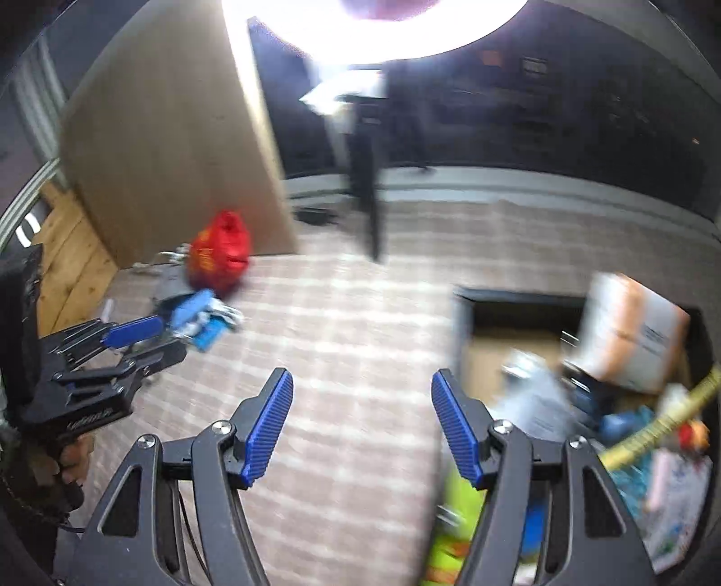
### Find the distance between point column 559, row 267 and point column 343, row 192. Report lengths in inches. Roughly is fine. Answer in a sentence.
They're about 13 inches apart.

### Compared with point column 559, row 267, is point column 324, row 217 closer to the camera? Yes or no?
no

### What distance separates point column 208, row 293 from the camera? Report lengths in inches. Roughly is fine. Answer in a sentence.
Point column 208, row 293 sits about 13 inches away.

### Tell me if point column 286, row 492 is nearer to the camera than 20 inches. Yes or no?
yes

